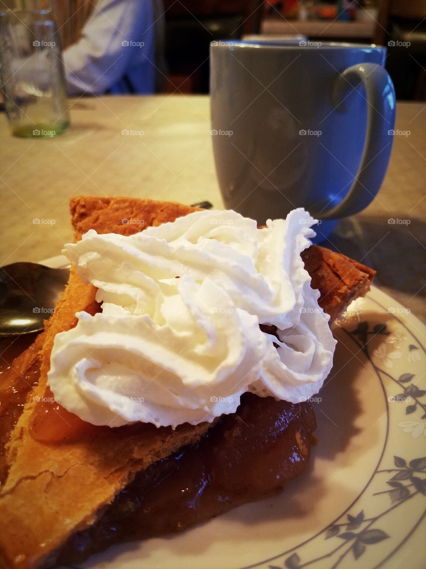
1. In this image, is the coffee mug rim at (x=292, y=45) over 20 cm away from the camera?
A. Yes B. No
A.
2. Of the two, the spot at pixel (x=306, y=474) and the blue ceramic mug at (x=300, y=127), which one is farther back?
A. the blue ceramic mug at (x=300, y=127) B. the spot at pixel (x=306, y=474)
A.
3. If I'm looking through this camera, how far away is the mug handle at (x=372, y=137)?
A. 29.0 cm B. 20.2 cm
A.
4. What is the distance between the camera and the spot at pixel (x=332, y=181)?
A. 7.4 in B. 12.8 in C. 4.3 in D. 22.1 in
B.
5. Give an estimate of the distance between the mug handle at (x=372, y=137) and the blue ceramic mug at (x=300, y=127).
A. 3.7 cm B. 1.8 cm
A.
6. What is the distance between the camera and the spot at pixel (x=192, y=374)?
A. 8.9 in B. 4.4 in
A.
